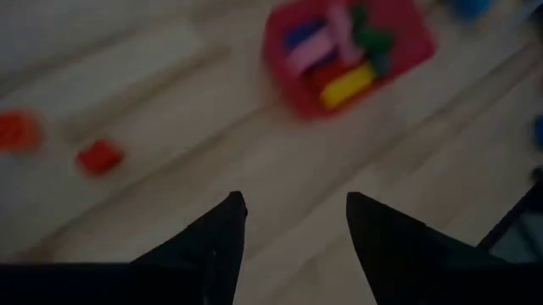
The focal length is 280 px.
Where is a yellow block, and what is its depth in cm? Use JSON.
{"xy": [353, 81], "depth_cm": 34.4}
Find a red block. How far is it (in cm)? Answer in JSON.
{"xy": [100, 157], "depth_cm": 24.9}
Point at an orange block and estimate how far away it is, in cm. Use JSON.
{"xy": [19, 125], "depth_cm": 24.4}
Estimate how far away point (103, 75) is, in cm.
28.3
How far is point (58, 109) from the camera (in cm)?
26.9
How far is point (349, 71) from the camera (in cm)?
34.5
